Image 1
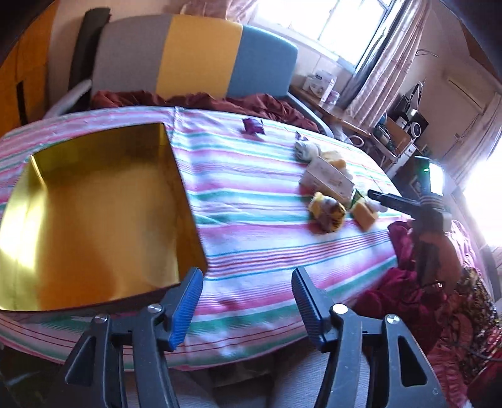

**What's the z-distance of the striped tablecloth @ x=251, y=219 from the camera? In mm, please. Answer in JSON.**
{"value_mm": 272}

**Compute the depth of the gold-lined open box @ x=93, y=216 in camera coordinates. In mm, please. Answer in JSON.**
{"value_mm": 199}

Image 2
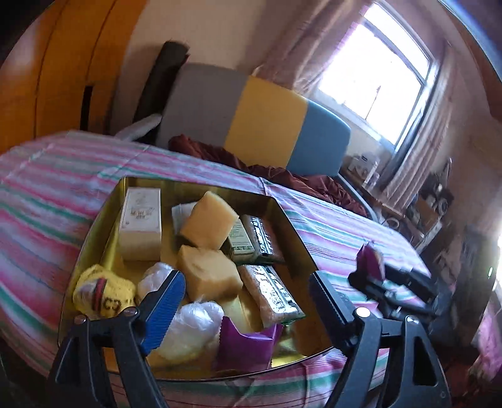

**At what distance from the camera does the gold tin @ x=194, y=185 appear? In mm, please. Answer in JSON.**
{"value_mm": 307}

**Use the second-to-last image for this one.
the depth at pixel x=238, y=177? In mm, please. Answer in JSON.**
{"value_mm": 322}

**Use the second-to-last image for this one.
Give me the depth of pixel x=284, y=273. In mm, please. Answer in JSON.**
{"value_mm": 233}

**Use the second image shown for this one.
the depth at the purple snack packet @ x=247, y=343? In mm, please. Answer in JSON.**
{"value_mm": 134}

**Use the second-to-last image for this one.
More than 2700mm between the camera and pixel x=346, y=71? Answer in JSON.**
{"value": false}

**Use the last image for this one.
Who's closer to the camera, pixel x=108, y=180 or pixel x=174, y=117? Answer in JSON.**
{"value": "pixel x=108, y=180"}

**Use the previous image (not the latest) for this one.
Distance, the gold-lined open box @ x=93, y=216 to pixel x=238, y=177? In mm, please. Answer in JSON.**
{"value_mm": 235}

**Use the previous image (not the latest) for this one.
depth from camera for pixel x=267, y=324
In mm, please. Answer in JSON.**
{"value_mm": 193}

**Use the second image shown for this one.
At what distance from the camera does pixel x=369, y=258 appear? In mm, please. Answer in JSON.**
{"value_mm": 155}

